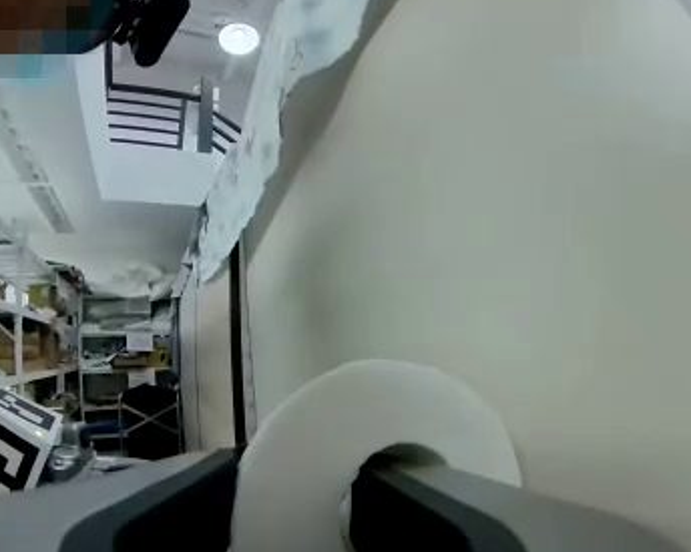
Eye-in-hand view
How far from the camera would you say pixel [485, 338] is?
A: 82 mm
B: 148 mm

B

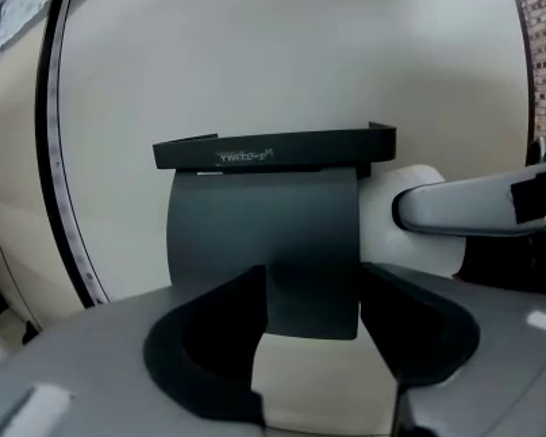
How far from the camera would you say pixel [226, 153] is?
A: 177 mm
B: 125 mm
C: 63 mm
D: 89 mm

B

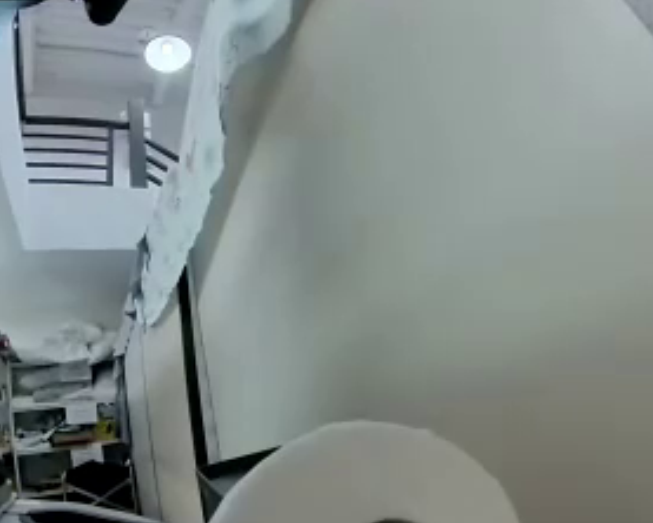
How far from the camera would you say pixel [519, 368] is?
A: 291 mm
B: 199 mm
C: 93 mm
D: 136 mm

D

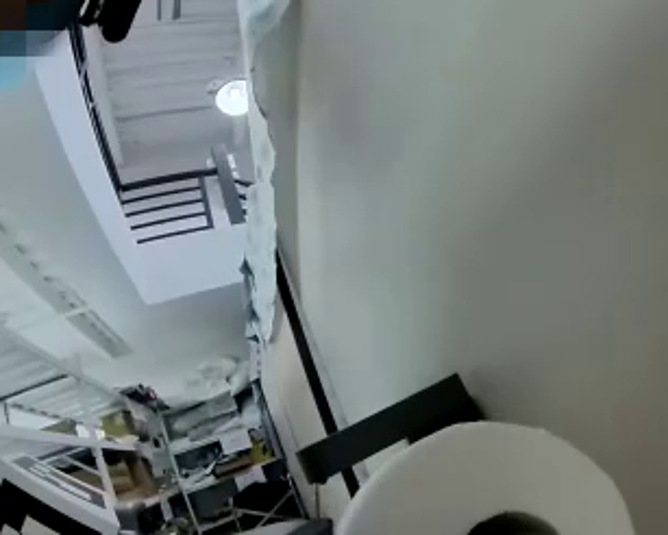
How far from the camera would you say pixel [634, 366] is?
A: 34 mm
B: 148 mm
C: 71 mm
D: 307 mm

C

